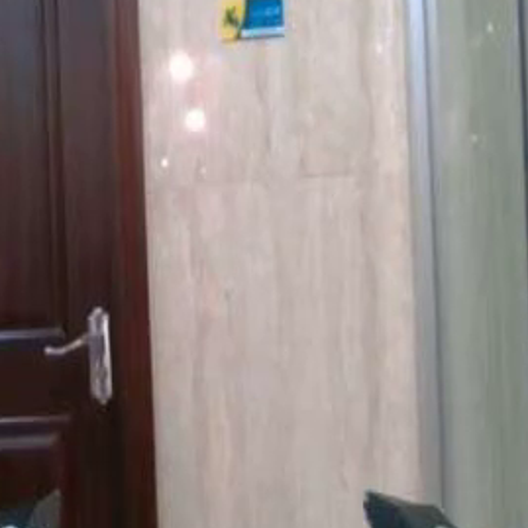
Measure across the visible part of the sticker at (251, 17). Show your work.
Physical size: about 12.0 cm
Endpoints: (221, 19), (284, 15)
Size in the image = sqrt((284 - 221)^2 + (19 - 15)^2) = 63 px
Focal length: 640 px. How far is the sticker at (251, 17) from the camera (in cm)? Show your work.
Distance from the camera = focal length * physical size / size in the image = 640 * 12.0 / 63 = 121.9 cm
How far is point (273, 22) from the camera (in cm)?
121.7
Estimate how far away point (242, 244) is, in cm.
121.0
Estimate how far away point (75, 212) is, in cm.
131.6
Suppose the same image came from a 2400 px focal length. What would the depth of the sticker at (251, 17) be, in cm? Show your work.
Distance from the camera = focal length * physical size / size in the image = 2400 * 12.0 / 63 = 457.1 cm
